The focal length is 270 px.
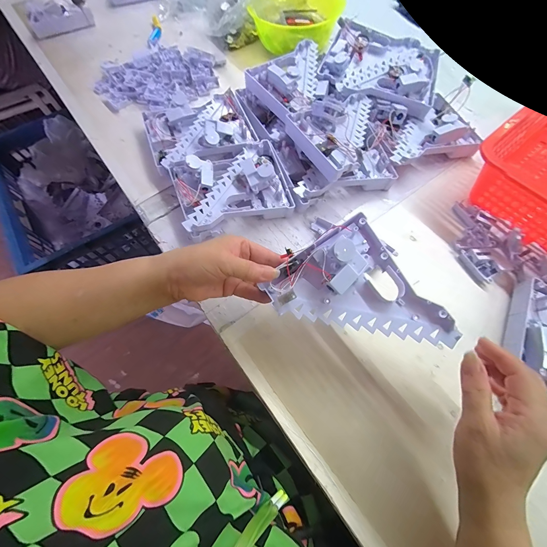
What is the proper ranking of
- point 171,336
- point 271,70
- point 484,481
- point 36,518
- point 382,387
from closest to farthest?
point 36,518
point 484,481
point 382,387
point 271,70
point 171,336

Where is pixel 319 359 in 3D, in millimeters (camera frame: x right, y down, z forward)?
(55, 101, 318)

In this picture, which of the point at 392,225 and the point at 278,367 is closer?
the point at 278,367

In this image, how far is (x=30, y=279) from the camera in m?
0.267

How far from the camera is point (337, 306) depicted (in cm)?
27.9

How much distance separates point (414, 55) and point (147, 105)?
497 mm

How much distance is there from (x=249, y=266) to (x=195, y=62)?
518 mm

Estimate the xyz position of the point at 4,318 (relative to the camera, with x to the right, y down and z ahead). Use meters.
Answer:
(-0.247, 0.041, 0.247)

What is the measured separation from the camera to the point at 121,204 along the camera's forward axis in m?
1.021

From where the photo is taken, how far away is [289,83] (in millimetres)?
443

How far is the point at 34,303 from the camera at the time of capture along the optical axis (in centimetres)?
25.2

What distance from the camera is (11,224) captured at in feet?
2.615

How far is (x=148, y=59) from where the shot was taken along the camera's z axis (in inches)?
21.28

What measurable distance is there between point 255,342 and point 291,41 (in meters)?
0.570

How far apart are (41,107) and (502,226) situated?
1.973 m

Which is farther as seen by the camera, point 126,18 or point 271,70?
point 126,18

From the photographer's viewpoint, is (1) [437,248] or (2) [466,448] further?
(1) [437,248]

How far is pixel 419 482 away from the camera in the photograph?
283mm

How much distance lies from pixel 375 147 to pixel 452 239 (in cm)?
18.8

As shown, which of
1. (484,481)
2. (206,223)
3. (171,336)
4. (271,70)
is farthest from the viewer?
(171,336)

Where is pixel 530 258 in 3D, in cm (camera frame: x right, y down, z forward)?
(34.6, -2.0, 36.2)

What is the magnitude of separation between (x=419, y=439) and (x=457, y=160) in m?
0.434

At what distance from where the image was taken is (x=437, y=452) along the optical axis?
28.9 cm
